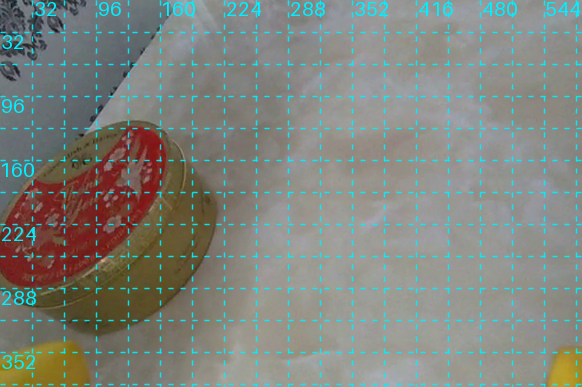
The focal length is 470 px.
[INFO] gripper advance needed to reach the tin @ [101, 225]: 97 mm.
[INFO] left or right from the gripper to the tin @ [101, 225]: Left.
